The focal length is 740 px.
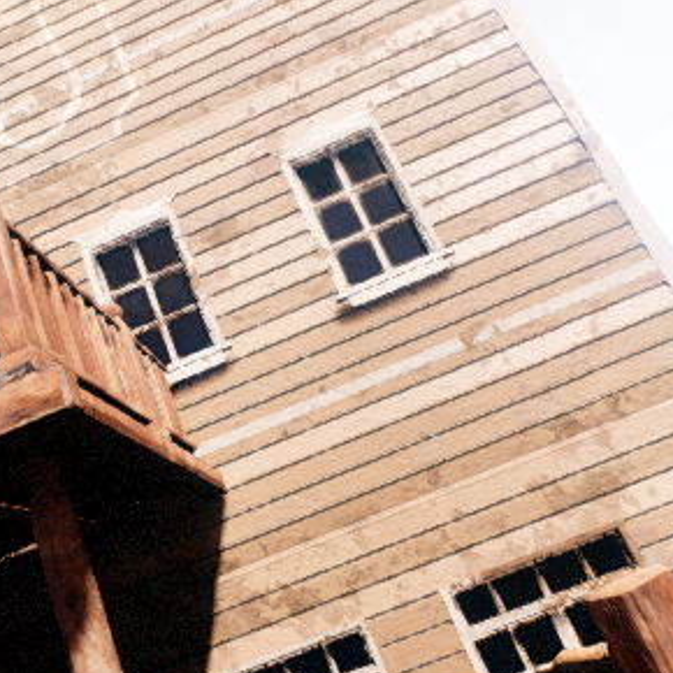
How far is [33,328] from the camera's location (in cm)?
319

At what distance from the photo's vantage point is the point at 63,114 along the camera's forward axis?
714 centimetres

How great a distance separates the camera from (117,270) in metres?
10.3

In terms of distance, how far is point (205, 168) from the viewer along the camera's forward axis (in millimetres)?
6854

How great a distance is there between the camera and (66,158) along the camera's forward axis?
698cm

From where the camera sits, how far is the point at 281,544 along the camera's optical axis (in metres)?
5.82

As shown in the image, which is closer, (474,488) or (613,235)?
(474,488)

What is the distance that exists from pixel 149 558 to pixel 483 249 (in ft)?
12.3

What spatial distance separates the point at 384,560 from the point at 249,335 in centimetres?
213

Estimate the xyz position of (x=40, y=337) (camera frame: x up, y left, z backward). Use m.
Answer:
(-0.01, 1.43, -3.41)

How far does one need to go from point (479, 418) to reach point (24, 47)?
5.86m

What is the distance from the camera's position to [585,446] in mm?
5903

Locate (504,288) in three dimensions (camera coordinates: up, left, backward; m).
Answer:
(0.38, -1.33, -6.32)

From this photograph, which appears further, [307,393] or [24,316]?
[307,393]

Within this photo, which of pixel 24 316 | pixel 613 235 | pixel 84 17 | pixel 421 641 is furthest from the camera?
pixel 84 17

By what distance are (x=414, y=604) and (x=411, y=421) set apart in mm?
1388

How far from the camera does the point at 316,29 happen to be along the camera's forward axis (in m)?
7.22

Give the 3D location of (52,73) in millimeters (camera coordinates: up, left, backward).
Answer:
(2692, 2918, -7307)

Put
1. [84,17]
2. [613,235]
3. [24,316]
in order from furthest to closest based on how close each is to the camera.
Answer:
1. [84,17]
2. [613,235]
3. [24,316]

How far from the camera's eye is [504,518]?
5782 millimetres

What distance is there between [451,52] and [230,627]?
535 centimetres

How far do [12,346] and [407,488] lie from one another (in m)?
3.62

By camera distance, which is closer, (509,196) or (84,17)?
(509,196)
